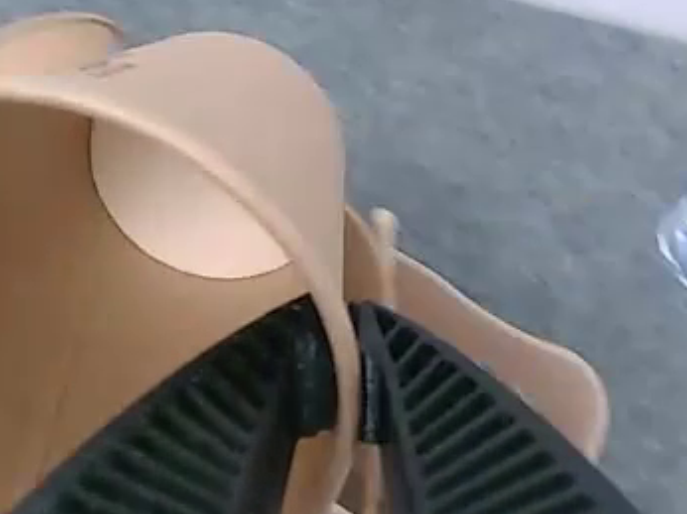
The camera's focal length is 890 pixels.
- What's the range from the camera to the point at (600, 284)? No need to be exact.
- About 0.48 m
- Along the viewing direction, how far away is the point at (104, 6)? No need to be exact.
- About 0.48 m
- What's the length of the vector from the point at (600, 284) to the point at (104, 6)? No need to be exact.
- About 0.31 m
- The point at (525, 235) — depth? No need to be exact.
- About 0.48 m
